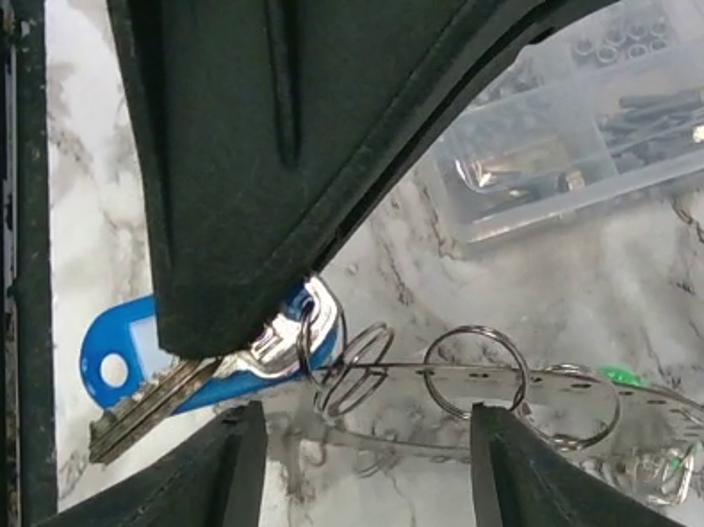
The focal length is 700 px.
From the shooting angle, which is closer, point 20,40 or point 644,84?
point 644,84

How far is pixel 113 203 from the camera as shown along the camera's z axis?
0.36 meters

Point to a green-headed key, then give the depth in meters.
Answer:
[619, 378], 0.272 meters

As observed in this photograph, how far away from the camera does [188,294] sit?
0.11 metres

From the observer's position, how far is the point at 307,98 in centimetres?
10.8

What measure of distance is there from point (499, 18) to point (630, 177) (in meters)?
0.18

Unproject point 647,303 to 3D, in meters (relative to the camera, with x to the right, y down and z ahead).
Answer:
(0.123, 0.017, 0.284)

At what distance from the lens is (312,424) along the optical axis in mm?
297

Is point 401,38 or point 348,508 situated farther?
point 348,508

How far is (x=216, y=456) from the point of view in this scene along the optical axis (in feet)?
0.37

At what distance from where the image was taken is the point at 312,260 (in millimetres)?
116

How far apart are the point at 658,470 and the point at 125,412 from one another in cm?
21.6

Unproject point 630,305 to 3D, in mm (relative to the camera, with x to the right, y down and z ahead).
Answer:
(116, 17, 285)

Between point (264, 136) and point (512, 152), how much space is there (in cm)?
20.4

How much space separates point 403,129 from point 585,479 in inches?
2.25

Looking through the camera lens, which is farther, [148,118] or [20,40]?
[20,40]

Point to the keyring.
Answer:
[583,390]

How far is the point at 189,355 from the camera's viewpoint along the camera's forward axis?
11.5 cm

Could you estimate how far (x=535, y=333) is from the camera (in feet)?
0.95
